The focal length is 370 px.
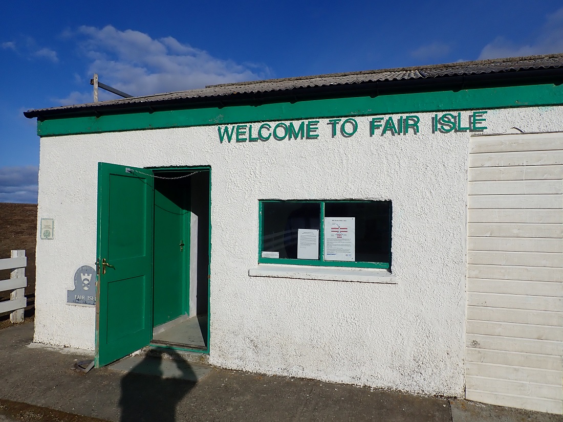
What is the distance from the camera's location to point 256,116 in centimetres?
478

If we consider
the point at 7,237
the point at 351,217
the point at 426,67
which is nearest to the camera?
the point at 351,217

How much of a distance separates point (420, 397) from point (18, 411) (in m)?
4.28

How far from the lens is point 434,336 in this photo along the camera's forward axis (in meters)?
4.16

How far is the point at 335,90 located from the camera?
174 inches

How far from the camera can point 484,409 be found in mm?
3916

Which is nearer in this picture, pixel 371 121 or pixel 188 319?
pixel 371 121

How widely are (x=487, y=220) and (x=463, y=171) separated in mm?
604

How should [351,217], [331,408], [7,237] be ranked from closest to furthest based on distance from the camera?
[331,408], [351,217], [7,237]

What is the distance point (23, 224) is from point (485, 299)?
17923 millimetres

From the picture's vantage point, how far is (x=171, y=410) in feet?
12.8

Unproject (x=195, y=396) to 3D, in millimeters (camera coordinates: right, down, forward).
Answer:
(-954, 2068, 4145)

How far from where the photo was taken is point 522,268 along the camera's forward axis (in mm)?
4008

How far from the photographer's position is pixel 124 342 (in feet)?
16.1

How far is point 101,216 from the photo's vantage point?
4.48 m

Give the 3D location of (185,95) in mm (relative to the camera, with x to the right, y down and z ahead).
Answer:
(-1439, -1727, 5582)

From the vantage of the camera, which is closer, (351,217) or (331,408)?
(331,408)

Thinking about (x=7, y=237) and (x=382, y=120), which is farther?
(x=7, y=237)

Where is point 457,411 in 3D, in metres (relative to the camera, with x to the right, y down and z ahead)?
(1.82, 2.07, 3.84)

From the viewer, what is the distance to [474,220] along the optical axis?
413cm

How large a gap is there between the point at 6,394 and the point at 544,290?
19.7 feet

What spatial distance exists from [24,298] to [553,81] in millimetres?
8841

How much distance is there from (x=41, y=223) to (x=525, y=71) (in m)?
6.75
